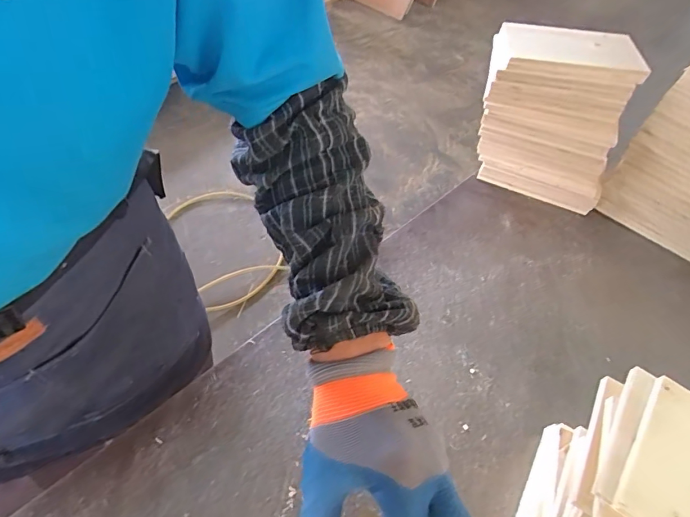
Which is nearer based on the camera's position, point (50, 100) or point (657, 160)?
point (50, 100)

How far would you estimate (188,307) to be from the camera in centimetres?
58.5

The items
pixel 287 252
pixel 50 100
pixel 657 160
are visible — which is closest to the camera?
pixel 50 100

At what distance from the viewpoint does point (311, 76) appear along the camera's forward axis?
1.077 feet

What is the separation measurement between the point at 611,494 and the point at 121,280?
17.54 inches

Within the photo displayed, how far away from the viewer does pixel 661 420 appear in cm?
32.4

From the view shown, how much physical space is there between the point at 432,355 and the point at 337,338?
23.2 centimetres

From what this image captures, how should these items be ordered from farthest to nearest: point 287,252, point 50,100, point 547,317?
point 547,317
point 287,252
point 50,100

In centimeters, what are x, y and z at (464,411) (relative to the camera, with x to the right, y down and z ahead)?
(13.4, 17.1, 49.1)

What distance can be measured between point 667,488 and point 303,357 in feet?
1.160

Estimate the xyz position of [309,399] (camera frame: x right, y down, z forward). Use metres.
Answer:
(-0.040, 0.158, 0.491)

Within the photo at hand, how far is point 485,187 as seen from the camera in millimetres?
752

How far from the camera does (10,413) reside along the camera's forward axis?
41.8 centimetres

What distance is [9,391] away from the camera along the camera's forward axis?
0.387 m

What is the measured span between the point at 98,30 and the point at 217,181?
174.8 centimetres

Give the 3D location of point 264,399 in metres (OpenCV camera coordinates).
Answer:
(-0.088, 0.155, 0.484)

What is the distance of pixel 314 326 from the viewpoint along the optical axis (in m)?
0.334

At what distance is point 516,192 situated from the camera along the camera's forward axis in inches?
29.33

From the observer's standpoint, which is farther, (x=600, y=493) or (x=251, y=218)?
(x=251, y=218)

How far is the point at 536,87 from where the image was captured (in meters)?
0.637

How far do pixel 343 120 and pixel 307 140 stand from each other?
0.119 feet

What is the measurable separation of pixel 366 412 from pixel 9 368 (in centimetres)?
30.7

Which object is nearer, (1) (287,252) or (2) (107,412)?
(1) (287,252)
